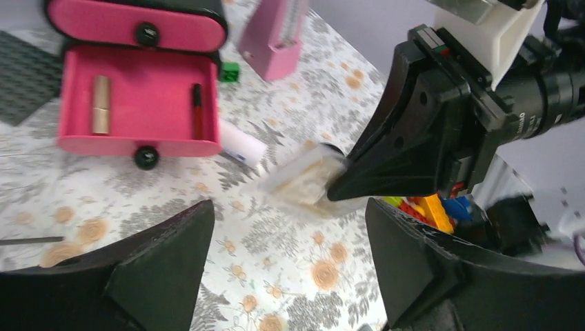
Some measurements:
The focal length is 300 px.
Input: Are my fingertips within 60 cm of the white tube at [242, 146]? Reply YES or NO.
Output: YES
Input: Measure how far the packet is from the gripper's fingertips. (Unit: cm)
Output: It measures 6.8 cm.
